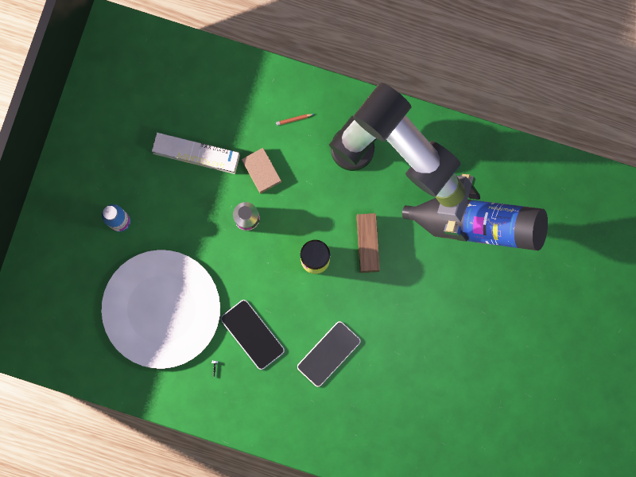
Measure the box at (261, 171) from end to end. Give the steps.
Physical size ~ 8.9 cm
Opposite edges: (252, 153), (270, 187)
Size in the image = sqrt((270 - 252)**2 + (187 - 153)**2) = 38 px
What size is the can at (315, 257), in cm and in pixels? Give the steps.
Physical size ~ 7.2 cm
Opposite edges: (315, 240), (315, 273)
Size in the image = 273 - 240 = 33 px
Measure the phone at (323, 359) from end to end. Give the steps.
Physical size ~ 14.1 cm
Opposite edges: (307, 377), (350, 331)
Size in the image = sqrt((350 - 307)**2 + (377 - 331)**2) = 63 px
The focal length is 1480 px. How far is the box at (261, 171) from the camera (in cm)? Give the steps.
Distance = focal length * physical size / size in the image = 1480 * 8.9 / 38 = 346.6 cm
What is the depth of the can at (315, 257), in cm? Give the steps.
Distance = focal length * physical size / size in the image = 1480 * 7.2 / 33 = 322.9 cm
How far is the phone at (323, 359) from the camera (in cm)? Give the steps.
Distance = focal length * physical size / size in the image = 1480 * 14.1 / 63 = 331.2 cm
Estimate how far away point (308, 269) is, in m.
3.295
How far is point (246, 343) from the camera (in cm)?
335.1
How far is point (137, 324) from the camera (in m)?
3.361
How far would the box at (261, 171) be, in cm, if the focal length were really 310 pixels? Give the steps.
Distance = focal length * physical size / size in the image = 310 * 8.9 / 38 = 72.6 cm
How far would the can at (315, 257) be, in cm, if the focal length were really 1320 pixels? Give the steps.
Distance = focal length * physical size / size in the image = 1320 * 7.2 / 33 = 288.0 cm
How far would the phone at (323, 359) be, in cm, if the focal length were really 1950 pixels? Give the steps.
Distance = focal length * physical size / size in the image = 1950 * 14.1 / 63 = 436.4 cm
